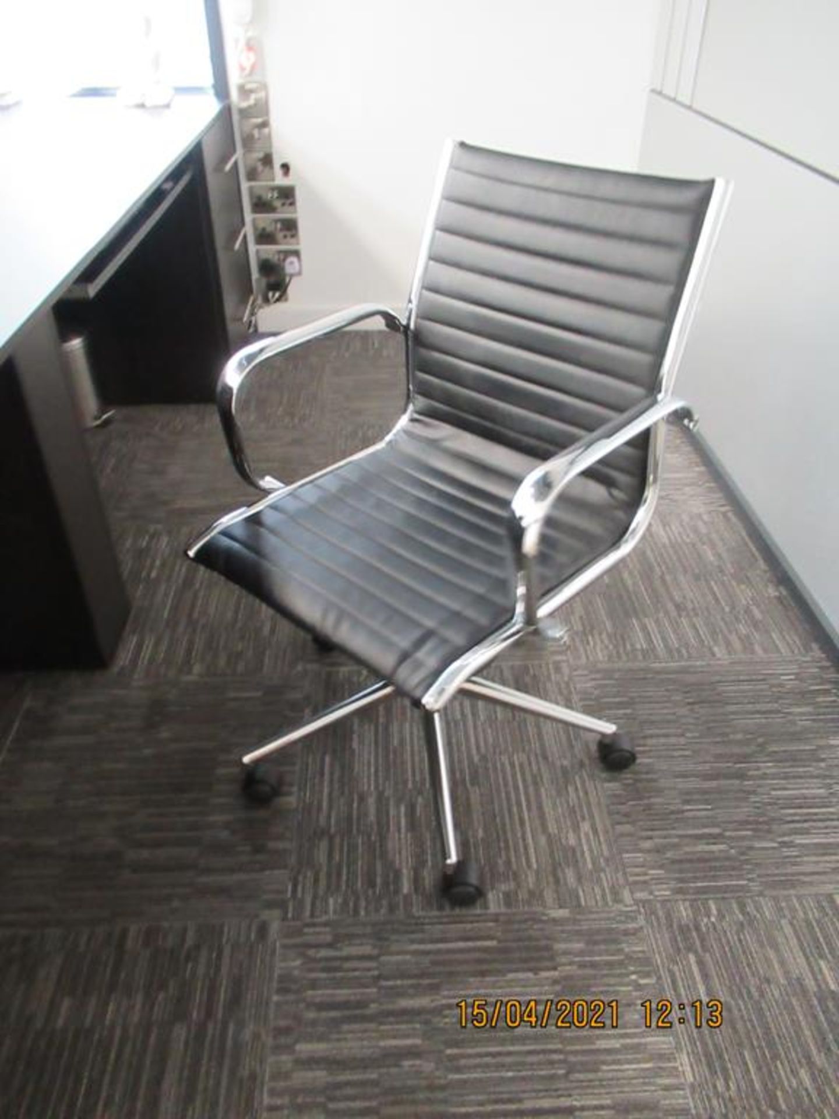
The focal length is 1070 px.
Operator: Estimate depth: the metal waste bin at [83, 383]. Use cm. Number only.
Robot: 275.3
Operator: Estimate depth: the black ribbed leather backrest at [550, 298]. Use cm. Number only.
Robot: 162.4
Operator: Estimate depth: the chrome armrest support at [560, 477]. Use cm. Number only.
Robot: 135.8
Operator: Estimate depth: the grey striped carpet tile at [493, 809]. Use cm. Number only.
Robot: 182.3
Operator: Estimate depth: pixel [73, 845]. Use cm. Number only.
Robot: 177.1
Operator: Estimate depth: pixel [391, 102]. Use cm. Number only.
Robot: 301.5
